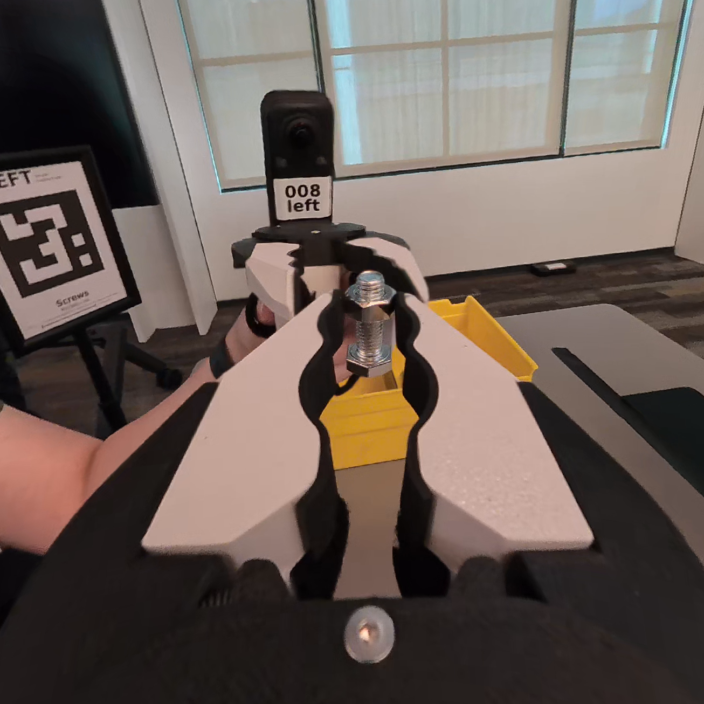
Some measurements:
**Does the camera see pixel 575,40 at a greater distance than pixel 590,246?
1: Yes
2: No**
2

**Do you think pixel 166,92 or pixel 685,523 is closer to the camera?
1: pixel 166,92
2: pixel 685,523**
2

**What's the z-distance of pixel 594,184 from the camera?
1: 8.28m
2: 2.82m
3: 5.78m
4: 4.04m**
2

**how far away is pixel 521,22 from the camera in this shot
1: 2.44m
2: 1.30m**
1

